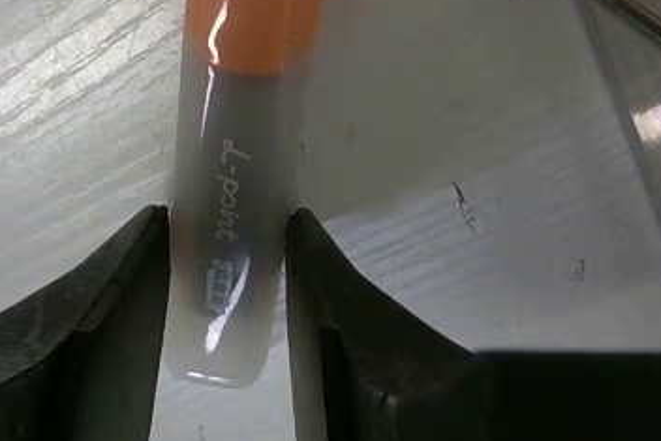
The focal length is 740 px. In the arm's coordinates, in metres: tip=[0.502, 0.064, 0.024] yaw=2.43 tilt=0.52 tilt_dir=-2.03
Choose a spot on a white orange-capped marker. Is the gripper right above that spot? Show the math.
White orange-capped marker: pixel (239, 119)
Going straight down, the gripper lands at: (226, 226)
Gap right in the picture ≈ 0.005 m
Gap up in the picture ≈ 0.027 m
Picture right, in the arm's axes = (cos(yaw), sin(yaw)) = (cos(2.43), sin(2.43)) = (-0.757, 0.653)
Picture up, in the arm's axes = (-sin(yaw), cos(yaw)) = (-0.653, -0.757)
Move = gap right * picture right + gap up * picture up = 0.005 * (-0.757, 0.653) + 0.027 * (-0.653, -0.757) = (-0.021, -0.017) m
Target = tip + move = (0.502, 0.064) + (-0.021, -0.017) = (0.481, 0.047) m
Distance to move = sqrt((-0.021)^2 + (-0.017)^2) = 0.027 m
Lined up (within 0.02 m)? 0.027 >= 0.02, so no
